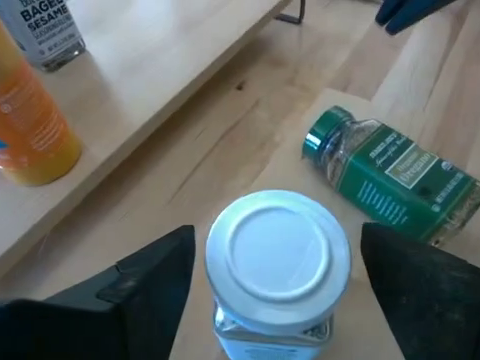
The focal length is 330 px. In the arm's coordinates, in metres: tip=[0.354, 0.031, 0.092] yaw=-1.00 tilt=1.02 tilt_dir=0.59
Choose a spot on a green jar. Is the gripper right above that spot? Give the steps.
Green jar: at (393, 180)
Going straight down, the gripper lands at: (267, 321)
Offset right in the image ≈ 0.075 m
Offset up in the image ≈ 0.065 m
Image right, in the arm's axes = (cos(yaw), sin(yaw)) = (cos(-1.00), sin(-1.00)) = (0.540, -0.841)
Image up, in the arm's axes = (-sin(yaw), cos(yaw)) = (0.841, 0.540)
Move = offset right × image right + offset up × image up = 0.075 × (0.540, -0.841) + 0.065 × (0.841, 0.540) = (0.095, -0.028) m
Target = tip + move = (0.354, 0.031) + (0.095, -0.028) = (0.449, 0.003) m
Length of the move = √(0.095² + (-0.028)²) = 0.099 m
Lined up (within 0.02 m)? 0.099 ≥ 0.02, so no
